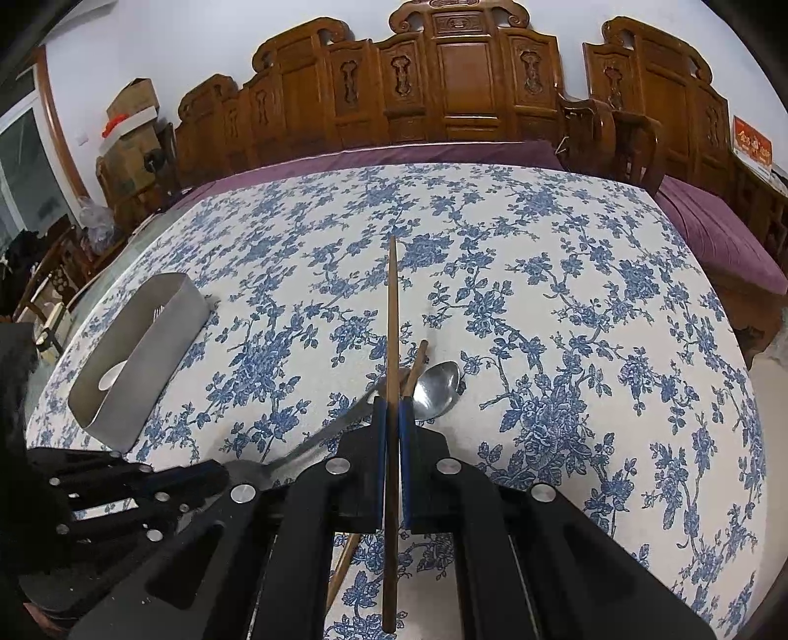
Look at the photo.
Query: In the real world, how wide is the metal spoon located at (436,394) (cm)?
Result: 2.8cm
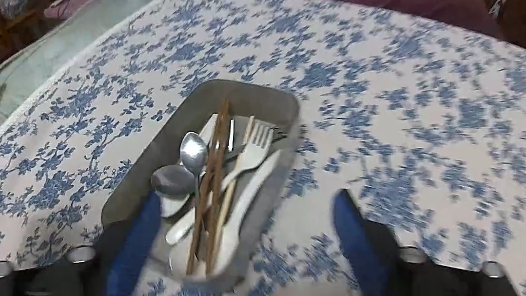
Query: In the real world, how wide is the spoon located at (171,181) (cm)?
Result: 4.4cm
